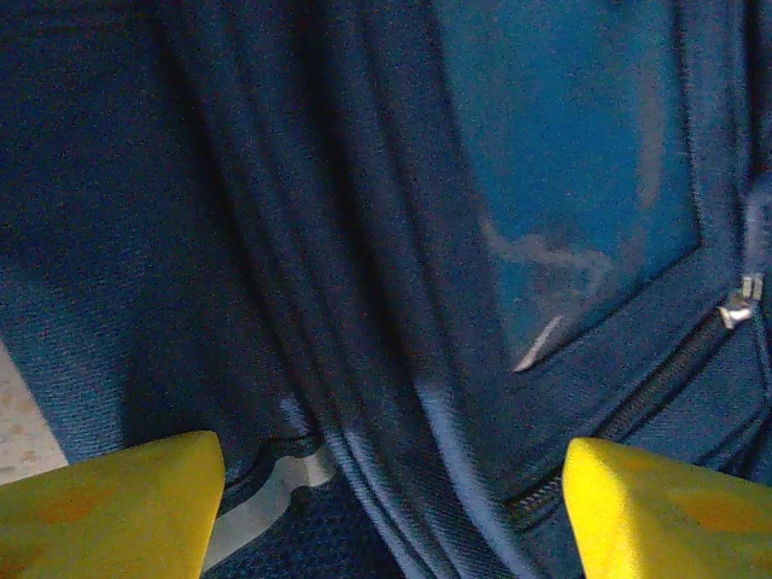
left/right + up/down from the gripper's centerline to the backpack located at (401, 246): 0.1 centimeters to the right, 3.6 centimeters up
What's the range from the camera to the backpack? around 9.8 centimeters
